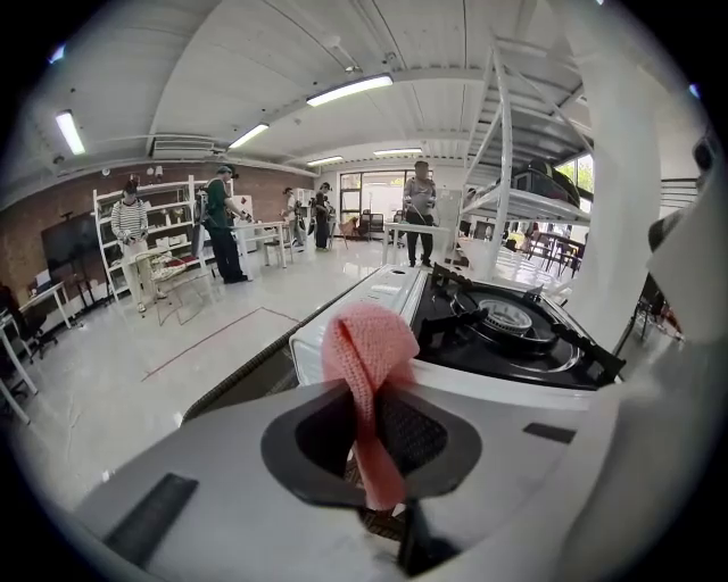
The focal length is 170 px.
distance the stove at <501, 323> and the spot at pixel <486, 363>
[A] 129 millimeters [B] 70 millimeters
B

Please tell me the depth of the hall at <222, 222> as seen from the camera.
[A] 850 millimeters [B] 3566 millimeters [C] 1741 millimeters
C

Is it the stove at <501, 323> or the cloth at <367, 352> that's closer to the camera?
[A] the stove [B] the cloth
B

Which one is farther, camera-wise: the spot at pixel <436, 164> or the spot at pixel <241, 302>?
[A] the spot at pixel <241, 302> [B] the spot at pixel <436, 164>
B

